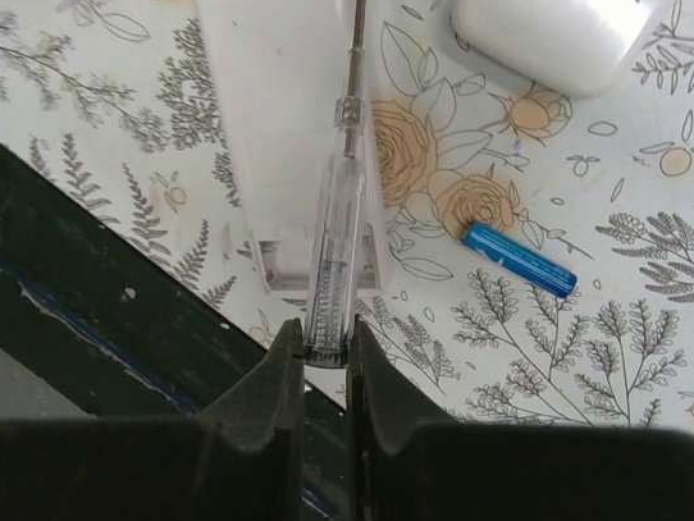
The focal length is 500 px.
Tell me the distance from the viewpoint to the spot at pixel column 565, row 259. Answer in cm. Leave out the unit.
19
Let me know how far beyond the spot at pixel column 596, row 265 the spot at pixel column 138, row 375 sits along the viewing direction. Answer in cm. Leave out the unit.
8
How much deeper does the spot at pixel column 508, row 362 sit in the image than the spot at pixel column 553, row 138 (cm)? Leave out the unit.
4
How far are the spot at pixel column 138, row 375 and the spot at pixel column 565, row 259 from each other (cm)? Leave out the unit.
22
